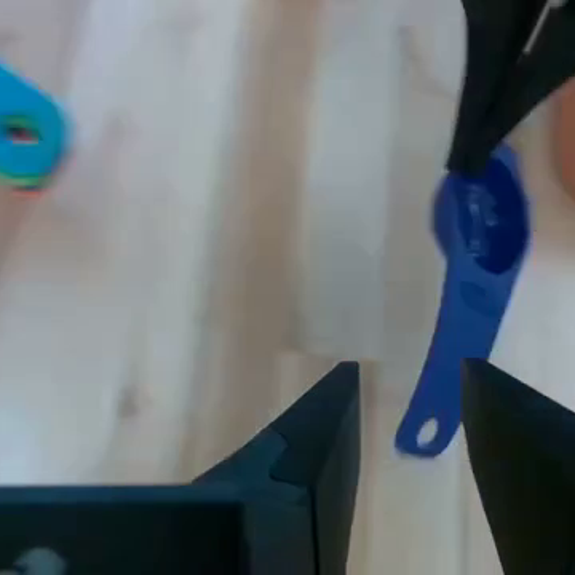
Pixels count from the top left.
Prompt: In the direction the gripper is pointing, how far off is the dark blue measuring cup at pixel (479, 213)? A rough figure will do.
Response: ~0.11 m

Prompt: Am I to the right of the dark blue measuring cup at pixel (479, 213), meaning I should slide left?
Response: no

